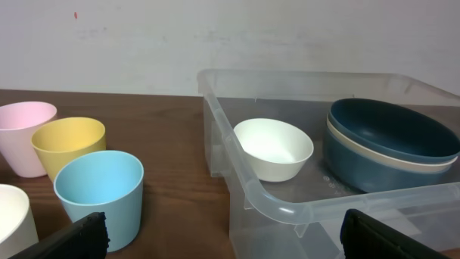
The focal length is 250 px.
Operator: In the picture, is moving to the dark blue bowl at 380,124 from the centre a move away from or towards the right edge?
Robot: towards
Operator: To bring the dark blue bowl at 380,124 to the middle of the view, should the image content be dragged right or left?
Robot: left
